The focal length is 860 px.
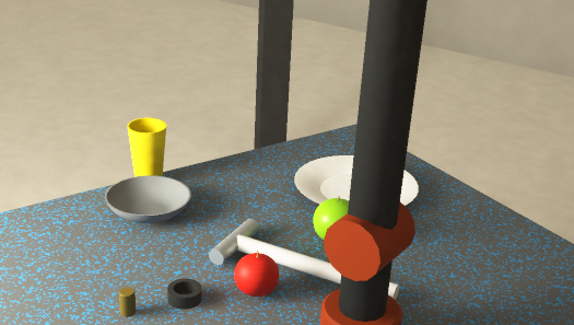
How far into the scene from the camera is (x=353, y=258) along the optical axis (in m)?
1.07

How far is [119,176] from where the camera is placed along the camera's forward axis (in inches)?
113.84

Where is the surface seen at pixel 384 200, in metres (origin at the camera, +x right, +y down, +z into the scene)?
(0.119, 0.047, 1.047)

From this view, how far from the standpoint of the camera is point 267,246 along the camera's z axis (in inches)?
51.29

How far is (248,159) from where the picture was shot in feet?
5.35

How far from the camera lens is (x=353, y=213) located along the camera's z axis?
3.507 feet

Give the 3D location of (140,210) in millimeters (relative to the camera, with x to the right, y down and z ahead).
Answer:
(-244, 80, 1426)

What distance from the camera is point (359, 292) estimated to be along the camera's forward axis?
1.11 metres

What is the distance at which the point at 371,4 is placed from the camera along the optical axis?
3.157 ft

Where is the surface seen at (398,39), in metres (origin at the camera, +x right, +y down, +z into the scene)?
(0.124, -0.136, 0.955)

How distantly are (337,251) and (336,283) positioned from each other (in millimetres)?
191

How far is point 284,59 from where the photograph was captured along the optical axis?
2.83 m

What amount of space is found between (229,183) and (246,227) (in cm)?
20.2

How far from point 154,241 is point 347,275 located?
1.266ft

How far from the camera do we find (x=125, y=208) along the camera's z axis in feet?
4.68
